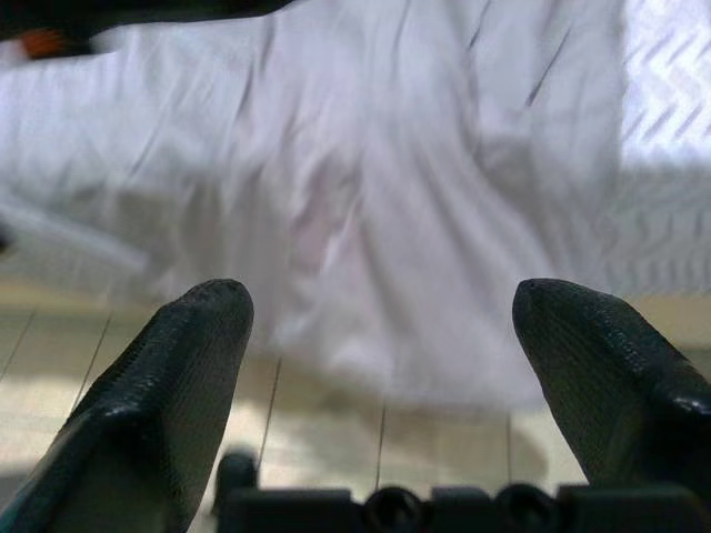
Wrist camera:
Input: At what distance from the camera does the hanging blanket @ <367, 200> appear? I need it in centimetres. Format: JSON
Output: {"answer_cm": 39.2}
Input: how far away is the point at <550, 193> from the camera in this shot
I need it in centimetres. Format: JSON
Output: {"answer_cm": 38.1}
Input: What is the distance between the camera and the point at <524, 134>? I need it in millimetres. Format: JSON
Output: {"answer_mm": 361}
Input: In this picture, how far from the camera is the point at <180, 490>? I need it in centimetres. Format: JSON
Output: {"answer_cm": 6.6}
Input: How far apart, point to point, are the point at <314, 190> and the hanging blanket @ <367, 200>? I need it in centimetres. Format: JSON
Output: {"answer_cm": 4.7}
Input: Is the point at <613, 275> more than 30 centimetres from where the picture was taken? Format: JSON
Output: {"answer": true}
